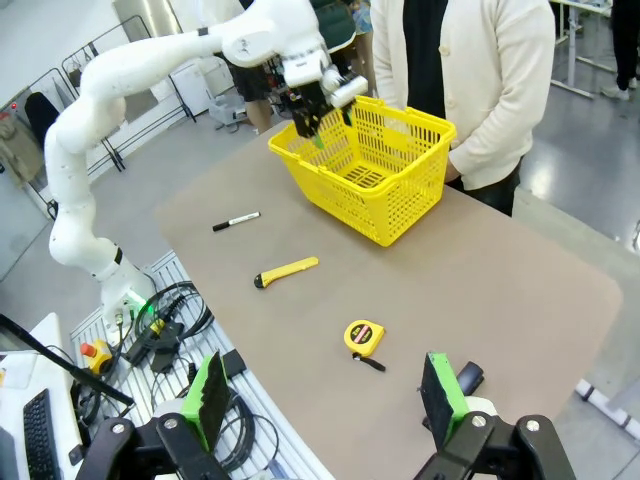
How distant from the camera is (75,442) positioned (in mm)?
697

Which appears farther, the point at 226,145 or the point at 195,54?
the point at 226,145

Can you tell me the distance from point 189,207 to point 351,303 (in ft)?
2.123

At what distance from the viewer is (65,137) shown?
0.644m

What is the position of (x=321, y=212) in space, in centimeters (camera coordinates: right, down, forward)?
(0.6, -8.8, 87.3)

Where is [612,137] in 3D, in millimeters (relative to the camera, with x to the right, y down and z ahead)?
(2225, -846, 2003)

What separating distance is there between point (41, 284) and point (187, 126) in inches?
96.22

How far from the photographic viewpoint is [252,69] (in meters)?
2.276

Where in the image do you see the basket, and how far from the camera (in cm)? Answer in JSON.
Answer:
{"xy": [390, 190], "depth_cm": 60.2}

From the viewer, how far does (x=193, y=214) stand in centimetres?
103.6

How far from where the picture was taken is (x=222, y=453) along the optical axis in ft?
2.242

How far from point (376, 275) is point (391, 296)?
59mm

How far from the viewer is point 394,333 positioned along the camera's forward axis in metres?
0.613

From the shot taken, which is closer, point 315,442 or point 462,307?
point 315,442

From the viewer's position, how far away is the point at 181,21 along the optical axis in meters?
3.507

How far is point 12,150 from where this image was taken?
8.685ft

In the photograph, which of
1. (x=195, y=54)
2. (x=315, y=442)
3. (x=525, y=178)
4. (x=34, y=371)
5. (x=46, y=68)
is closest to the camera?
(x=315, y=442)

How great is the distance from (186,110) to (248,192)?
3687 millimetres
